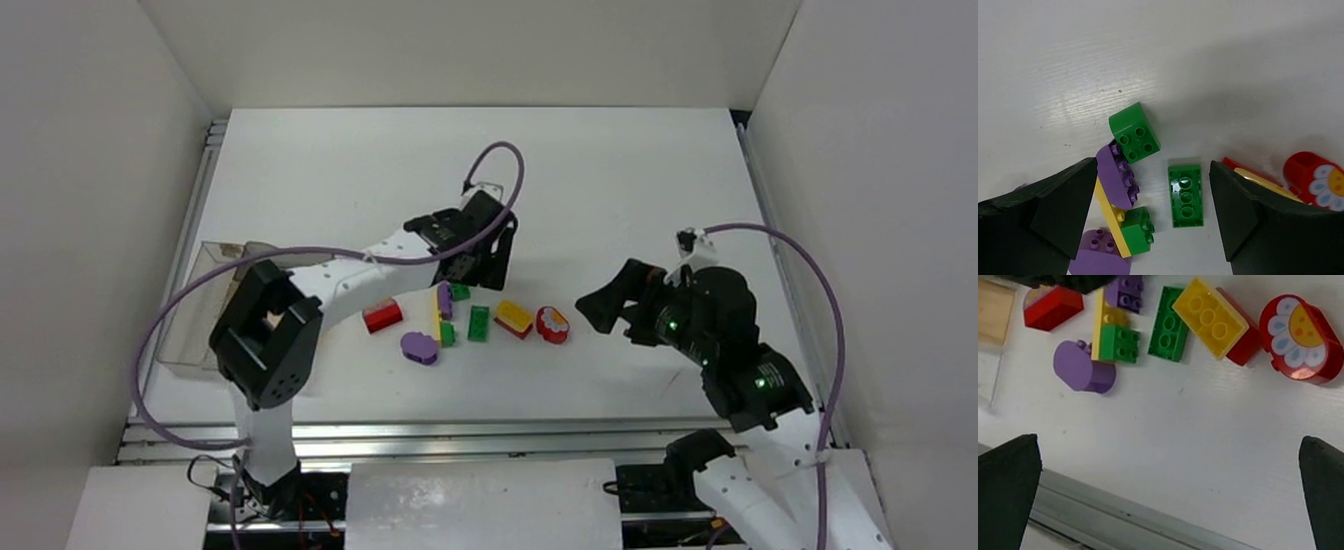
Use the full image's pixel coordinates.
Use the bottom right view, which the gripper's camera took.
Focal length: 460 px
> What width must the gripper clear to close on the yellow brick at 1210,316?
Roughly 1.4 in.
